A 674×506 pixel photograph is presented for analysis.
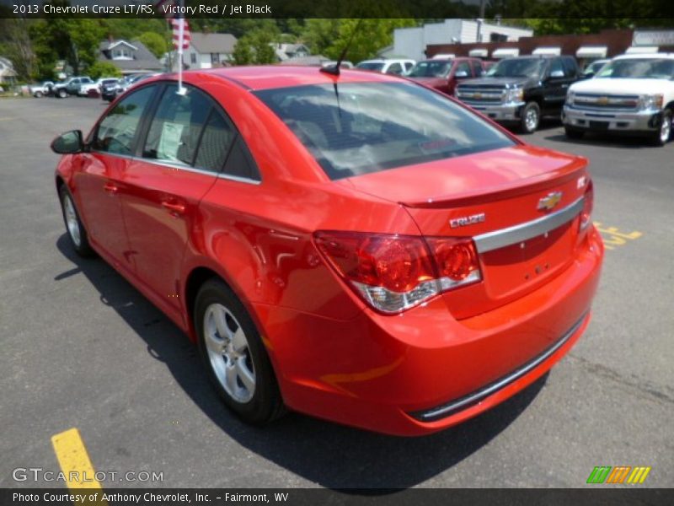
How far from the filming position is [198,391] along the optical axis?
3.06 m

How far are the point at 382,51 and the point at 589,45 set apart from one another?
85.5 ft

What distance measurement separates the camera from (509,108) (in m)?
13.2

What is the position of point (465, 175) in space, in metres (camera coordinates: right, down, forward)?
(0.54, -0.32, 2.32)

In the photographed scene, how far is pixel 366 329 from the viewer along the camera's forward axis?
1975mm

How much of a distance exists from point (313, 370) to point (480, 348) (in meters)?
0.65

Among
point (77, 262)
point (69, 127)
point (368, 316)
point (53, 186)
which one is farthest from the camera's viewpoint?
point (69, 127)

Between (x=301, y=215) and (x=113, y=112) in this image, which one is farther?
(x=113, y=112)

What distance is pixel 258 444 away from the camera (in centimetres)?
262

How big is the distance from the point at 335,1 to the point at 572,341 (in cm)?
1417

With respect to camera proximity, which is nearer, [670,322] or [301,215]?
[301,215]

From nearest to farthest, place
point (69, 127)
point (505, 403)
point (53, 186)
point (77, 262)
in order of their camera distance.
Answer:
1. point (505, 403)
2. point (77, 262)
3. point (53, 186)
4. point (69, 127)

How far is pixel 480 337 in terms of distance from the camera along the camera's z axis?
207 cm

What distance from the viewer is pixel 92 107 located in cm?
2902

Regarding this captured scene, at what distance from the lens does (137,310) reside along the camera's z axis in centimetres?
405

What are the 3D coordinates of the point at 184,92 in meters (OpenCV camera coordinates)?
(-0.88, -0.93, 3.18)

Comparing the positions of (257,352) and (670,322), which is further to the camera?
(670,322)

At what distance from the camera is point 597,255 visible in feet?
9.14

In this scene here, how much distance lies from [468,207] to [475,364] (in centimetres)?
59

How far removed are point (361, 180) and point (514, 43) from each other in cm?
4687

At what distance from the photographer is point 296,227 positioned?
214 cm

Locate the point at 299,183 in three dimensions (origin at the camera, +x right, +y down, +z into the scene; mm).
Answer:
(-156, -290, 2297)

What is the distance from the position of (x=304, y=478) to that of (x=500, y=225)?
1.37 meters
